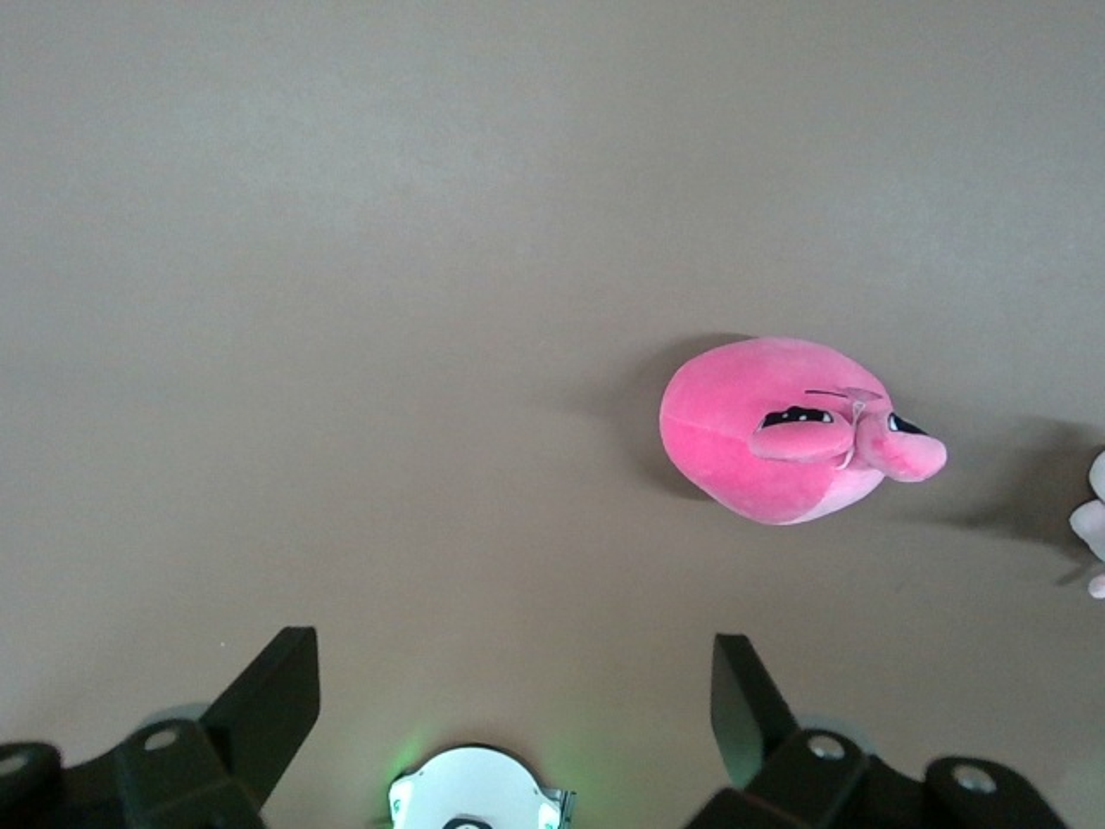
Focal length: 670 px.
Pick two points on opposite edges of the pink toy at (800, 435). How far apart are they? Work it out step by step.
Physical size ~ 13.6 cm
Endpoints: (766, 339), (828, 513)
Size in the image = sqrt((828 - 766)**2 + (513 - 339)**2) = 185 px
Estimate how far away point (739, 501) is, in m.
0.504
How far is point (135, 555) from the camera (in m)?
0.654
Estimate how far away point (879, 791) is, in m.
0.101
